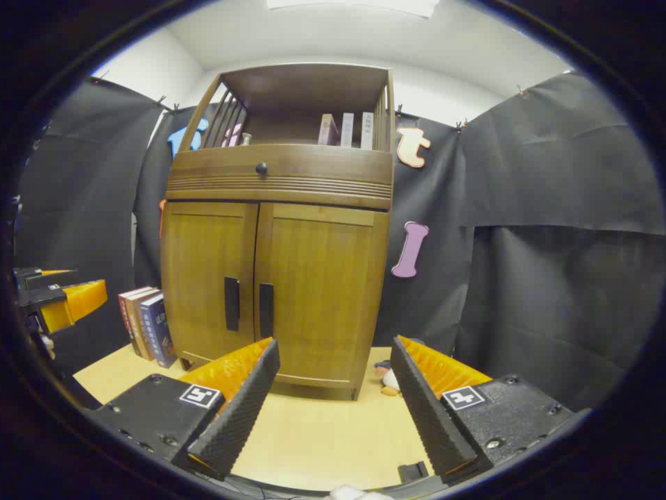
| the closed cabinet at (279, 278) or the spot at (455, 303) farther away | The spot at (455, 303). |
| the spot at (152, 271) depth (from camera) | 1010 millimetres. |
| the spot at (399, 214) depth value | 1082 millimetres. |
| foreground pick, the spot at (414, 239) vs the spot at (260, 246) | The spot at (260, 246). |
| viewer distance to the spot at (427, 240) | 1045 millimetres. |
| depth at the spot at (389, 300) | 1100 millimetres. |
